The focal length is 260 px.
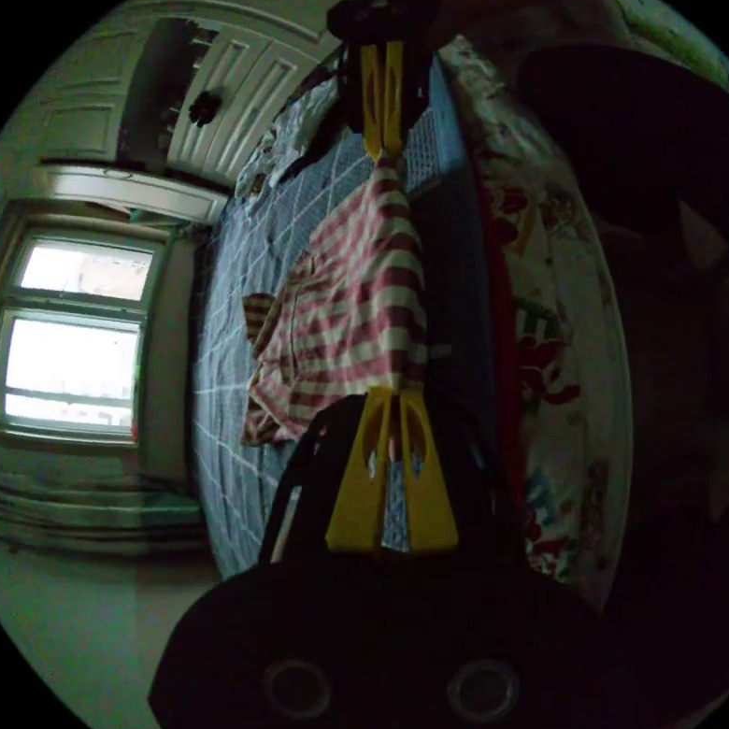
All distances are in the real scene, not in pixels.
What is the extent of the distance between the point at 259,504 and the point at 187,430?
1478 mm

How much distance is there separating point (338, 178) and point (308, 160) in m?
0.215

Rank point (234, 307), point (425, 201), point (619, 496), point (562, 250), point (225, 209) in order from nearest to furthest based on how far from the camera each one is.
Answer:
1. point (619, 496)
2. point (562, 250)
3. point (425, 201)
4. point (234, 307)
5. point (225, 209)

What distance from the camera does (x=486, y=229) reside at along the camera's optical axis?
17.5cm

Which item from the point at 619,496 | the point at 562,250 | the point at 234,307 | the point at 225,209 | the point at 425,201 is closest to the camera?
the point at 619,496

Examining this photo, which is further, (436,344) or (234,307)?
(234,307)

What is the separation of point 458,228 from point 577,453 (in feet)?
0.614

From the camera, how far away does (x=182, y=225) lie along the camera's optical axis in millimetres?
1537

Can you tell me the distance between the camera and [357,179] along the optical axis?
35.7 centimetres

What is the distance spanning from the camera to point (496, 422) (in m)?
0.148

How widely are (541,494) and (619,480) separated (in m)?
0.058

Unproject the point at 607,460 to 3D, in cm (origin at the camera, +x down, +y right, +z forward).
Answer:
(5.7, 15.0, 11.1)

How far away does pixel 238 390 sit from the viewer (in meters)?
0.629

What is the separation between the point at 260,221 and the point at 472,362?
84.4 centimetres

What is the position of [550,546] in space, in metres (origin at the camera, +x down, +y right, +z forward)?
(0.116, 0.117, 0.115)

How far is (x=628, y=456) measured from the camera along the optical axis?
0.350 ft

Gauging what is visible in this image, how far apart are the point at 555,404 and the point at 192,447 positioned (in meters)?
1.857

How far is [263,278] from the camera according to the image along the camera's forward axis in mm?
613

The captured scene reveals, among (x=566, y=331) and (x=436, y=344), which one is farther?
(x=436, y=344)

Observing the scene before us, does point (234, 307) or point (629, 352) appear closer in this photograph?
point (629, 352)

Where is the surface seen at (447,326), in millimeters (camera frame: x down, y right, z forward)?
(-29, 60, 187)

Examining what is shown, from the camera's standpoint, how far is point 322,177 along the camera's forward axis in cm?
45.8

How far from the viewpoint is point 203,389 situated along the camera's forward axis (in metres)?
1.164
